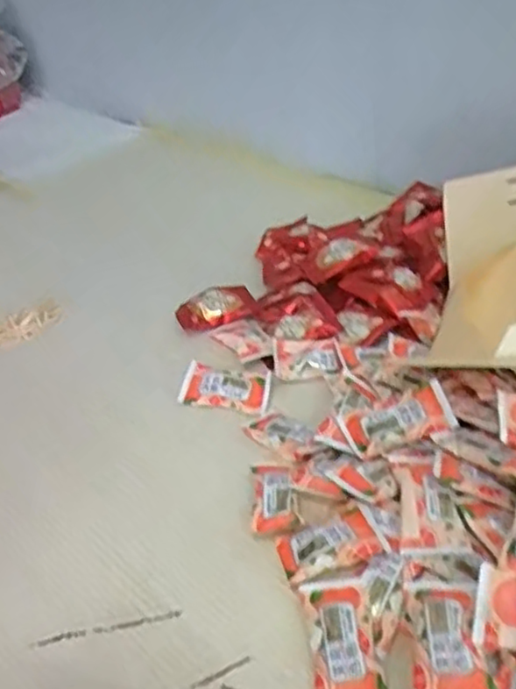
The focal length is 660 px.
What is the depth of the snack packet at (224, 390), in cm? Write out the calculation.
Endpoints: (182, 381), (270, 395)
True size ≈ 7.5 cm
Size in the image = √((270 − 182)² + (395 − 381)²) = 89 px
Distance = focal length × true size / size in the image = 660 × 7.5 / 89 = 55.6 cm
